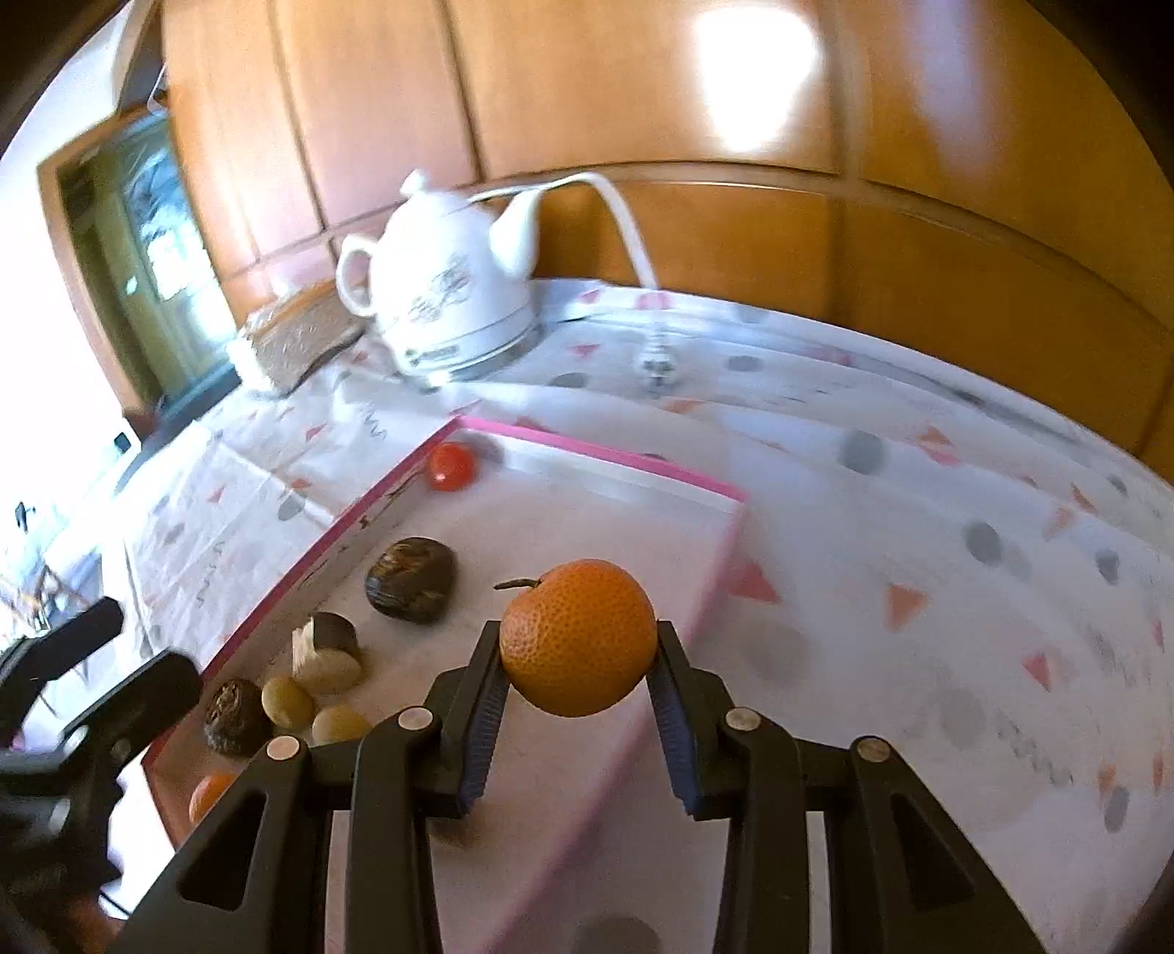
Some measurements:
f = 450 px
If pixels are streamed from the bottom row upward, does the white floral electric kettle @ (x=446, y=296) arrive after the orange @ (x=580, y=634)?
yes
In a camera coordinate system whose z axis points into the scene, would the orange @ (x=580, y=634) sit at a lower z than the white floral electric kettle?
yes
